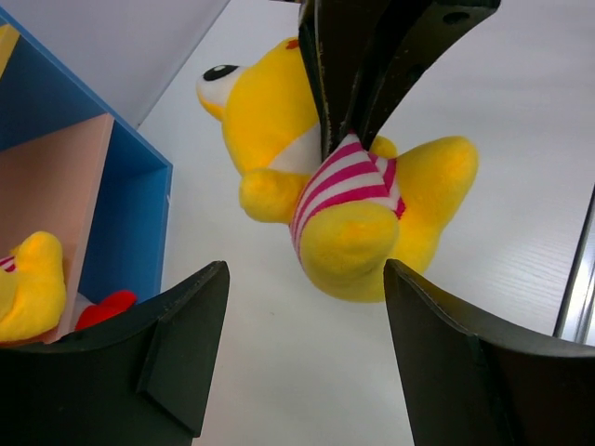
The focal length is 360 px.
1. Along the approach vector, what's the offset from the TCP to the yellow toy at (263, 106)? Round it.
4 in
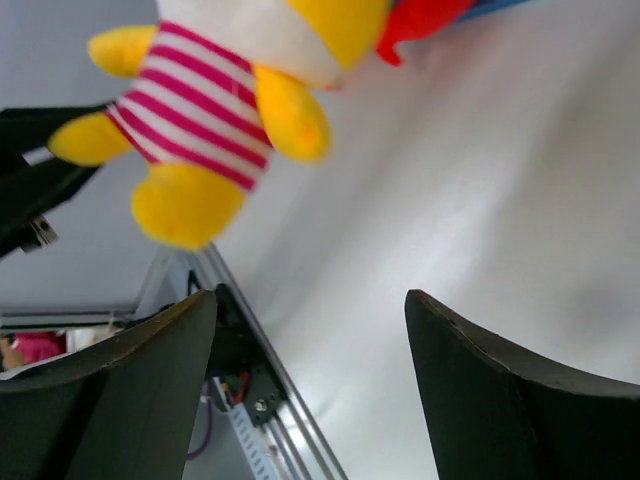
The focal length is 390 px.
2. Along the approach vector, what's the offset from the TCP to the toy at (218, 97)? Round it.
3 in
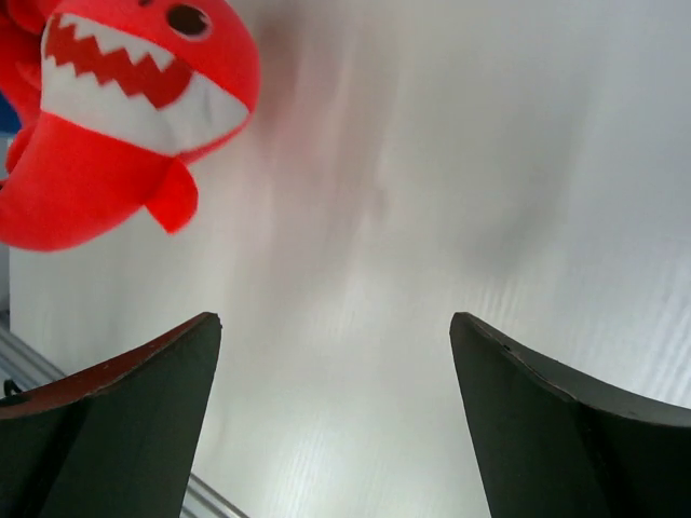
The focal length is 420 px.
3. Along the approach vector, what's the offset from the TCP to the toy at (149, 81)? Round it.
5 in
